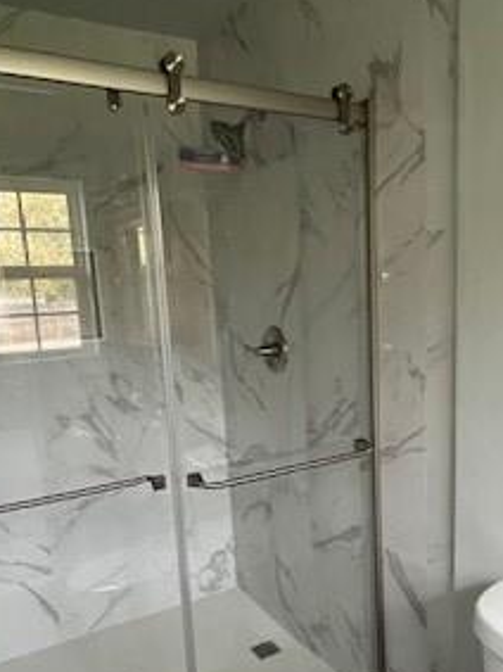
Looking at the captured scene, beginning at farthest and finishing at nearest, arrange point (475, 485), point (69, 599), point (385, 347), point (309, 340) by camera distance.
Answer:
point (69, 599) → point (309, 340) → point (385, 347) → point (475, 485)

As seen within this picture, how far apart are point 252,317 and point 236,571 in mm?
1150

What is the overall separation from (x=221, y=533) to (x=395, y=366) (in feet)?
4.42

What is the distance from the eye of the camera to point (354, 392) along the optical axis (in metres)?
1.85

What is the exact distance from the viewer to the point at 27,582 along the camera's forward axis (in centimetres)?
236

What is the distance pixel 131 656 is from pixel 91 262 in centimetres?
151

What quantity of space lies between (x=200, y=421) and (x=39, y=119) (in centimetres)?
126

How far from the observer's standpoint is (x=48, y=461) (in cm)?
239

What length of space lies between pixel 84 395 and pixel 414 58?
5.40ft

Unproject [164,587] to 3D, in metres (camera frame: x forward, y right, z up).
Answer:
(2.54, -0.36, -1.08)

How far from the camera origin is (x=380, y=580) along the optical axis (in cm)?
175

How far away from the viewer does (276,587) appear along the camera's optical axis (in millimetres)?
2374

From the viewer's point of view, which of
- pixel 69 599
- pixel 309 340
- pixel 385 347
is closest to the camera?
pixel 385 347

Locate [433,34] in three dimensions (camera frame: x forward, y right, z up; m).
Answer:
(1.48, 0.43, 0.69)

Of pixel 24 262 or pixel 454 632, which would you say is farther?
pixel 24 262

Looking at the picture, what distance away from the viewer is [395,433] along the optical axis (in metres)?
1.67

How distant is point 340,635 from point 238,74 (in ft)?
6.63

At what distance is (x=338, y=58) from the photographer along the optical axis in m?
1.82

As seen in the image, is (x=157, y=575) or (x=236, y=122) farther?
(x=157, y=575)

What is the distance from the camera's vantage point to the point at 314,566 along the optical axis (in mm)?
2132

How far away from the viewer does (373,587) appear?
1.78 metres

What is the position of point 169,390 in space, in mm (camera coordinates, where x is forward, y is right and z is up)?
(1741, -221, -165)
